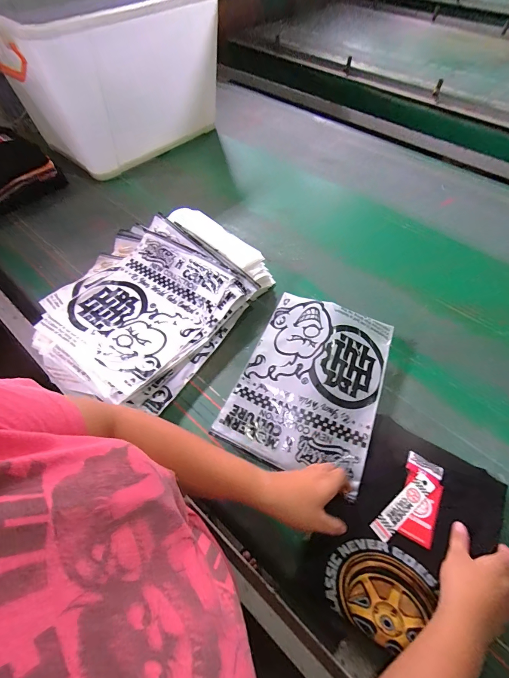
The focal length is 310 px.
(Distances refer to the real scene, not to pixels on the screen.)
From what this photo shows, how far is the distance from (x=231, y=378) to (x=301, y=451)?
186 mm

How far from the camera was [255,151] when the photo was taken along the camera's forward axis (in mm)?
1111

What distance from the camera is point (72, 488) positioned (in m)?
0.211

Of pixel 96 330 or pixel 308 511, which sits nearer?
pixel 308 511

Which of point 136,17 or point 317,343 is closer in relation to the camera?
point 317,343

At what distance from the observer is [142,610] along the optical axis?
20.2 cm

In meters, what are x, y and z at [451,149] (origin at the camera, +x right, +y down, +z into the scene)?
(0.702, -0.676, 1.113)

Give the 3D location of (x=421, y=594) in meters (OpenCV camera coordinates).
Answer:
(0.213, 0.325, 0.398)

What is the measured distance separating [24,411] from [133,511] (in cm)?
11.8

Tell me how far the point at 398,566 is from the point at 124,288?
2.180 feet

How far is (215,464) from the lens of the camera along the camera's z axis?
36.4 centimetres

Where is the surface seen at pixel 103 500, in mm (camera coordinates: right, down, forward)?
(-107, 114, 220)

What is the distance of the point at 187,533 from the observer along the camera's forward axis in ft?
0.913

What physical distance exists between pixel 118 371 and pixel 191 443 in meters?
0.237

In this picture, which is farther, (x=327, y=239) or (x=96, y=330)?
(x=327, y=239)

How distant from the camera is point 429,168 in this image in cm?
108.2

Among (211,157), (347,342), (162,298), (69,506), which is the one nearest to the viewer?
(69,506)

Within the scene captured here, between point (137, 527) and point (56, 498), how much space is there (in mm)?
65

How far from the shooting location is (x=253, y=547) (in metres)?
0.442

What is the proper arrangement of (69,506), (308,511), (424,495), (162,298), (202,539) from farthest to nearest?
(162,298) → (424,495) → (308,511) → (202,539) → (69,506)

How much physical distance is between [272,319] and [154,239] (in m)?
0.326

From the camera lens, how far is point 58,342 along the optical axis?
1.877 ft

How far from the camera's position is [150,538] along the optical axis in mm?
237
